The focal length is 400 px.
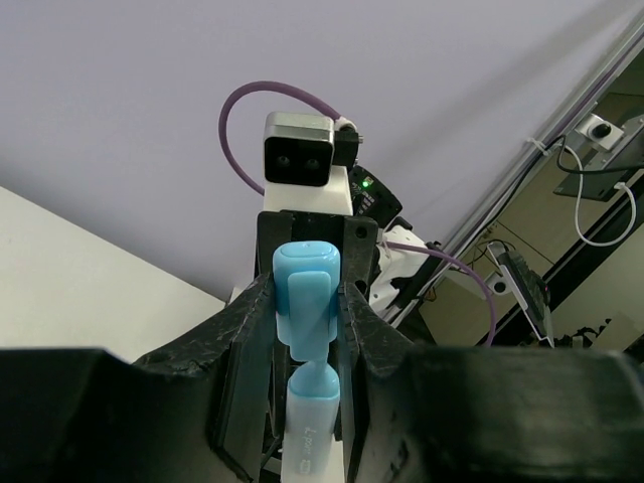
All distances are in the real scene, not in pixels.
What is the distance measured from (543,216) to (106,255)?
10.612 feet

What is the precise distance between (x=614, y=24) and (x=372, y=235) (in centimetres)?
65.9

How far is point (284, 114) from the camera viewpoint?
236mm

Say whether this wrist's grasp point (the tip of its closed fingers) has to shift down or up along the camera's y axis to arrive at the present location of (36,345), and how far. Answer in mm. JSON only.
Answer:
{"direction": "down", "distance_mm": 98}

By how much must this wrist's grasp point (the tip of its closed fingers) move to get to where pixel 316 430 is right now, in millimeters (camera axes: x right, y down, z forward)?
(4, 66, 26)

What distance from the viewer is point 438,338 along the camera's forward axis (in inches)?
135.71

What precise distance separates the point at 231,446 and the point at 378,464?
0.04m

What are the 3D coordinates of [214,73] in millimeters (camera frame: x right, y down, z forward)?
(-169, -269, 618)

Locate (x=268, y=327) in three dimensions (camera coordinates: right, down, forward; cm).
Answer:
(-1.8, 2.8, 13.3)

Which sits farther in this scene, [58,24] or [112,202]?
[112,202]

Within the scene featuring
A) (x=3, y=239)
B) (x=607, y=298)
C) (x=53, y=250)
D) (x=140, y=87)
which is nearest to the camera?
(x=3, y=239)

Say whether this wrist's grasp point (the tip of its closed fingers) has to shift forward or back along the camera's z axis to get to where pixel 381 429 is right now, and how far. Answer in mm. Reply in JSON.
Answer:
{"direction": "back", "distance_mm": 94}

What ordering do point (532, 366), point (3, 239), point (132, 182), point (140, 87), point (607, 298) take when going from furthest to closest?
point (607, 298) → point (132, 182) → point (140, 87) → point (3, 239) → point (532, 366)

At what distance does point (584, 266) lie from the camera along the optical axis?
106.66 inches

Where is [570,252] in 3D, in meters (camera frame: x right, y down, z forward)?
(1.730, 0.048, 2.733)

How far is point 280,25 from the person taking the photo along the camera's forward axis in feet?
1.94

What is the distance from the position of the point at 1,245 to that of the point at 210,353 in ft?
2.01

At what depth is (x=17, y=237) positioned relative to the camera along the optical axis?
1.832 feet

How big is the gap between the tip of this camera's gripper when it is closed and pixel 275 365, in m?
0.07

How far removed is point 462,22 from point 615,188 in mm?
330

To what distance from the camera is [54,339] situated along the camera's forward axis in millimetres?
463

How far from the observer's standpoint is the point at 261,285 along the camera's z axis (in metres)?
0.13

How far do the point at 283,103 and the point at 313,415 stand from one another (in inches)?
22.20

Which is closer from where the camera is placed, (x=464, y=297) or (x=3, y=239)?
(x=3, y=239)

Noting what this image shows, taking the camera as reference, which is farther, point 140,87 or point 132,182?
point 132,182

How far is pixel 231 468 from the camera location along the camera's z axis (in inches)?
3.34

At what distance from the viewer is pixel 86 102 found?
2.046 feet
